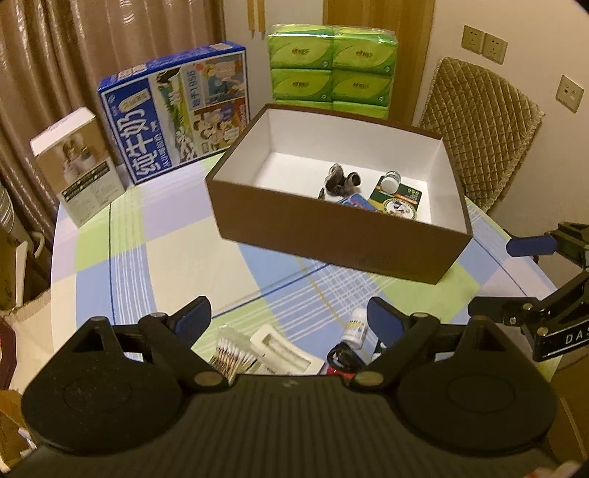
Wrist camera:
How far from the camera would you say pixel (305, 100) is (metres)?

~0.572 m

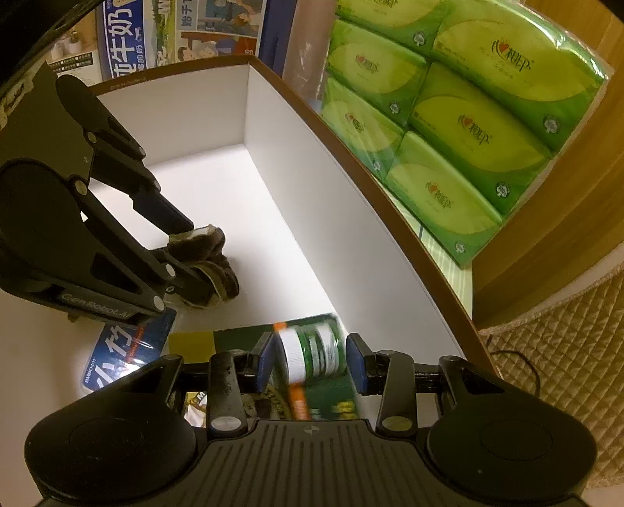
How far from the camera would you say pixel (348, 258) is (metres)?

~0.191 m

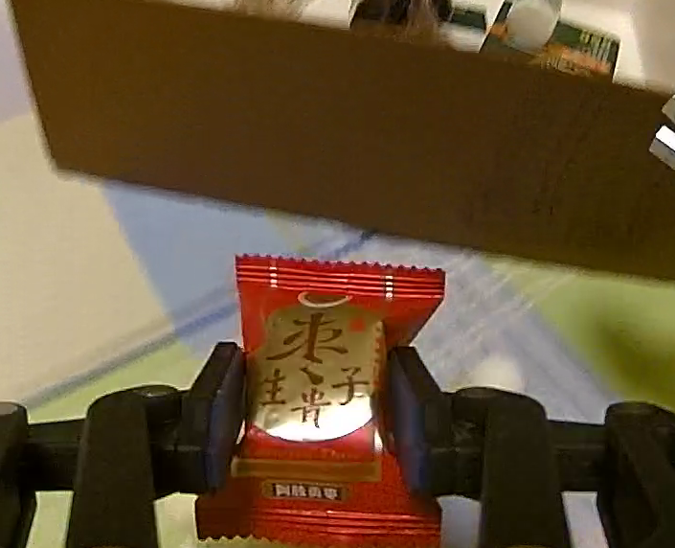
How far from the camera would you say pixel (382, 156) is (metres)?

~0.306 m

